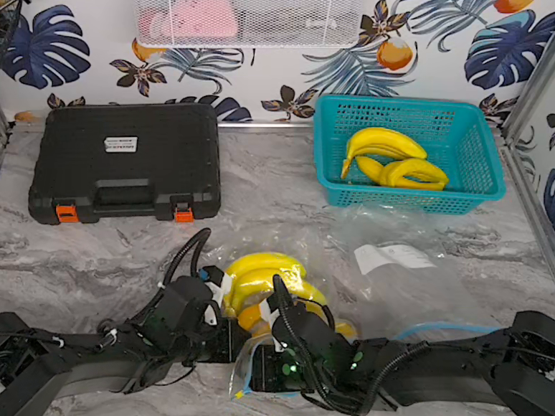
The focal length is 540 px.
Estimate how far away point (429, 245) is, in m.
1.013
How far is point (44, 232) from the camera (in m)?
1.059
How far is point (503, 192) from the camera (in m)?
0.999
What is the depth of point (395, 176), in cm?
104.4
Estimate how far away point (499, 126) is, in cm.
127.4
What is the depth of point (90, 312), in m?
0.957
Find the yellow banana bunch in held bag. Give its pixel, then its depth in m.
(378, 141), 1.107 m
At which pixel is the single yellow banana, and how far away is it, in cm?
(409, 172), 105.4 cm
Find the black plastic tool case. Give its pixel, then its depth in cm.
(132, 163), 108.2 cm
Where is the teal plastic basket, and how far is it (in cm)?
(455, 137), 116.9 cm
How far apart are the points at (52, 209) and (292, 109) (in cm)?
58.6
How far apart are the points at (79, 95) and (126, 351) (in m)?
0.753
